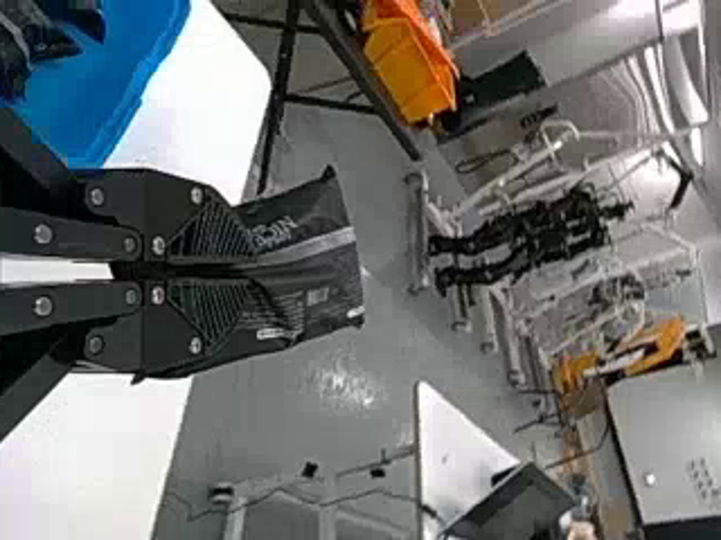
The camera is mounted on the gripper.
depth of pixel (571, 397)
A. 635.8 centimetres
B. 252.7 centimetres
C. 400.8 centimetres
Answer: C
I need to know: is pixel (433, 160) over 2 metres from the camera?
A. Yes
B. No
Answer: A
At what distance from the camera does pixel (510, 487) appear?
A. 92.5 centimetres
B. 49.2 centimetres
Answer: A
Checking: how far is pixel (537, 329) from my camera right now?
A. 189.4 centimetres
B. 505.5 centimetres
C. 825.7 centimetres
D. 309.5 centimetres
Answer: B
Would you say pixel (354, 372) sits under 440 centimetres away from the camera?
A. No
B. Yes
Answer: B
